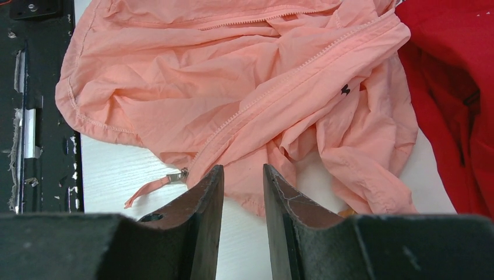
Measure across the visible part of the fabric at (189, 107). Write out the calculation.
True size: about 46.1 cm
Edge pixels: (59, 107), (412, 107)
Size in the image = 412 - 59 = 353 px
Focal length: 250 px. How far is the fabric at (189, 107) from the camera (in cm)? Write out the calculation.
Distance = focal length * true size / size in the image = 250 * 46.1 / 353 = 32.6 cm
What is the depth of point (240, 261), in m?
0.270
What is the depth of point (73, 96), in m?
0.330
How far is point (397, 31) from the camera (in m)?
0.253
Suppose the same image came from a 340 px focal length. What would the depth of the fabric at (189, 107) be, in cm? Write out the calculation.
Distance = focal length * true size / size in the image = 340 * 46.1 / 353 = 44.4 cm
